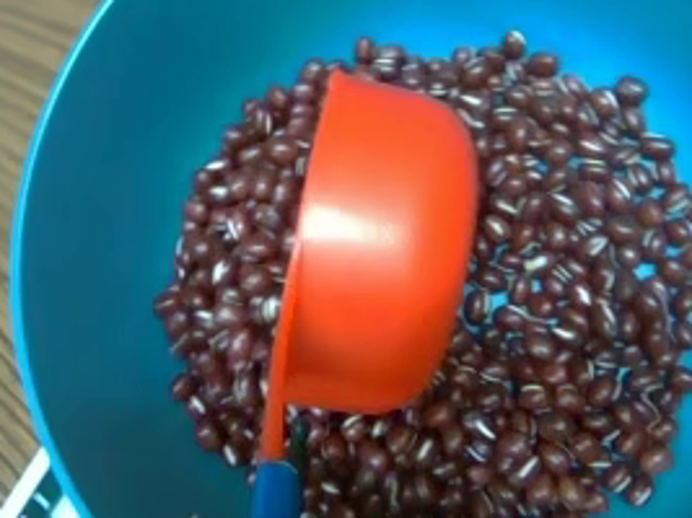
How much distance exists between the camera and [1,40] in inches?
11.62

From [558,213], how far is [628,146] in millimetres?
25

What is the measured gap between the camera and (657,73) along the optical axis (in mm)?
201

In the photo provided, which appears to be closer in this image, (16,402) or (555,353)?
(555,353)

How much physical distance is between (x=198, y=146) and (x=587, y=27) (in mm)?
97

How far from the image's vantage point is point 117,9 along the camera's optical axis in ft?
0.554

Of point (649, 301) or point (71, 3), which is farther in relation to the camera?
point (71, 3)

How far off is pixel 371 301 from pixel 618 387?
79mm

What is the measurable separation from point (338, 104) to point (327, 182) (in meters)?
0.016

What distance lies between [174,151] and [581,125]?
9.7 cm

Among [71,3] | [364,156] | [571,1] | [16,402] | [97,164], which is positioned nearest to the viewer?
[364,156]

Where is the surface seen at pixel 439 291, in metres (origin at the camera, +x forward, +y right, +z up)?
(0.138, 0.015, -0.005)

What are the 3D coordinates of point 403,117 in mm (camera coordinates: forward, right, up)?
(143, 9, 24)

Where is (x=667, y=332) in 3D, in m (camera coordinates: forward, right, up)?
(0.192, 0.071, -0.017)

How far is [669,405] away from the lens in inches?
7.44

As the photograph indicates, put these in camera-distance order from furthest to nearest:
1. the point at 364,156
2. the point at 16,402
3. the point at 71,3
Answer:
1. the point at 71,3
2. the point at 16,402
3. the point at 364,156

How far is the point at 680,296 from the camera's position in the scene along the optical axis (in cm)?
19.4

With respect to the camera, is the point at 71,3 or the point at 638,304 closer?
the point at 638,304

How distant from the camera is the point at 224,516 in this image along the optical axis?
0.581 ft

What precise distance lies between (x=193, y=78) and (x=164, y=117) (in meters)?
0.012

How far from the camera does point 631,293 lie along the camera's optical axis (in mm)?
192

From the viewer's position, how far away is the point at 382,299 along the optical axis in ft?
0.442

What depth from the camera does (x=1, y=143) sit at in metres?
0.285
